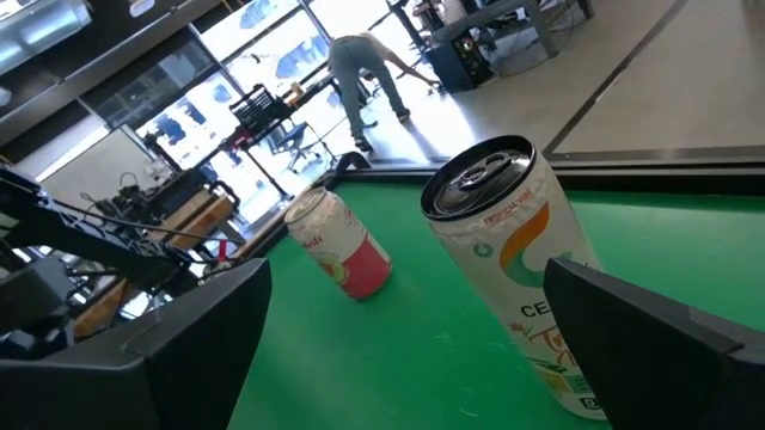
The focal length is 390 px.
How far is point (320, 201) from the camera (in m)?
0.401
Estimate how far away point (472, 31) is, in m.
3.224
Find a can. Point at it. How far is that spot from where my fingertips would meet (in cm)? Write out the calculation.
Where the fingertips would meet: pixel (419, 282), depth ≈ 10.9 cm
Can: pixel (328, 231), depth ≈ 39.4 cm
Ahead = object depth - fingertip depth = 39.4 - 10.9 = 28.5 cm
Right of the fingertips ≈ -6.5 cm
Down from the fingertips ≈ -0.4 cm
Distance = √(ahead² + right² + down²) = √(28.5² + (-6.5)² + (-0.4)²) = 29.2 cm
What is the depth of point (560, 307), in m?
0.101
